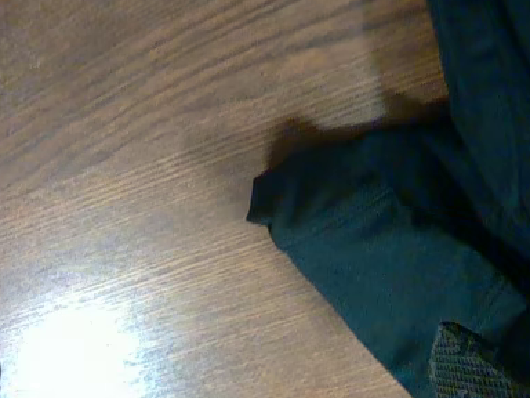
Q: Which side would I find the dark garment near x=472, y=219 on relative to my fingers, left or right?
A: Right
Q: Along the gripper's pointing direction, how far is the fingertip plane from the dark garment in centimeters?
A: About 7.8 cm
